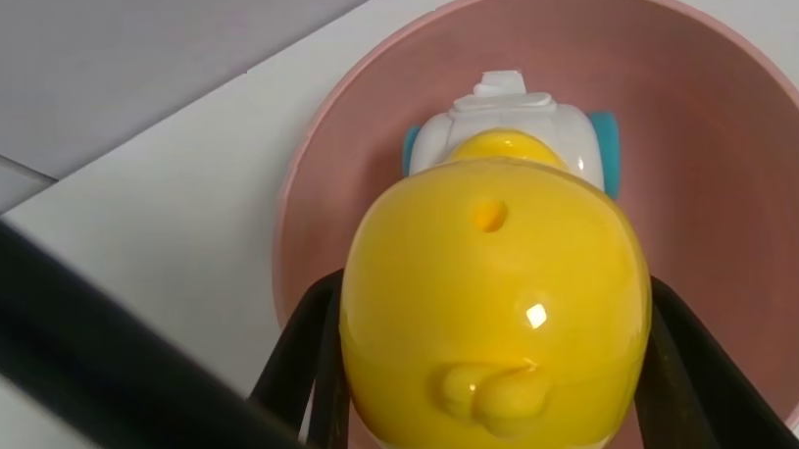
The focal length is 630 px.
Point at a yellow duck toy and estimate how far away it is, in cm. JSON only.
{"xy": [494, 302], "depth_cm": 9.2}
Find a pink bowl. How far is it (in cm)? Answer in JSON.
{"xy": [733, 201], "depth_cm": 18.5}
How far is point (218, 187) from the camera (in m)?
0.269
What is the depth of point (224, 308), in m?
0.260
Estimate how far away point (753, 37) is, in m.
0.242
